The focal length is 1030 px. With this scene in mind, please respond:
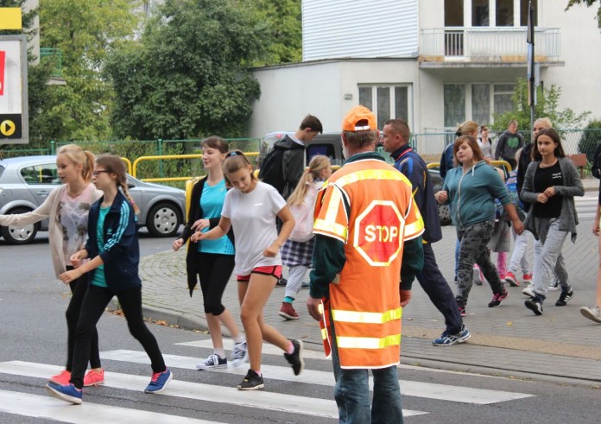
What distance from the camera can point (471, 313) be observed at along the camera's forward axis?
10.4 metres

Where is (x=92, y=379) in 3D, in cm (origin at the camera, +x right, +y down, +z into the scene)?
(-154, 125, 764)

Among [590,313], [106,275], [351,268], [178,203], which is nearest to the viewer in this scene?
[351,268]

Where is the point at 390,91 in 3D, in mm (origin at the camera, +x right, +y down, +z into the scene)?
(3212, -4304, 36594)

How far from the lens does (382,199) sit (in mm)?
5117

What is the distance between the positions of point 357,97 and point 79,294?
29.1 m

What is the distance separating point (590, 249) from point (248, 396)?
9656 millimetres

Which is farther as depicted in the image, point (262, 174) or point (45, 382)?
point (262, 174)

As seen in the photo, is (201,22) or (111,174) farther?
(201,22)

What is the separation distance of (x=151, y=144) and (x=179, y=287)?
16.8 m

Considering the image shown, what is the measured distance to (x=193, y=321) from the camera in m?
10.4

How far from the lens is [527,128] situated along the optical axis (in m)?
33.0

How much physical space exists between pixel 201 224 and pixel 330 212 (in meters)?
3.11

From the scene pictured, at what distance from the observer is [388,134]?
834cm

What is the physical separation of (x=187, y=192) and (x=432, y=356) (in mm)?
2424

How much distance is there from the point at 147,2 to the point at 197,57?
3260cm

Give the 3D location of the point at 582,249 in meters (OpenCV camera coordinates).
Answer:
(4.30, 0.57, 15.70)

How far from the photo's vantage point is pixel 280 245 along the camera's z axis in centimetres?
733

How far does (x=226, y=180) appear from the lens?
26.7 feet

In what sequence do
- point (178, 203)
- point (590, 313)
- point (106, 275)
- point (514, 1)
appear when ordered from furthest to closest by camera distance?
point (514, 1), point (178, 203), point (590, 313), point (106, 275)

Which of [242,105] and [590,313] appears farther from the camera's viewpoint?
[242,105]

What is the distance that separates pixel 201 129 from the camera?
3922 centimetres

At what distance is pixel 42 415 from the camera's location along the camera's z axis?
6703 mm
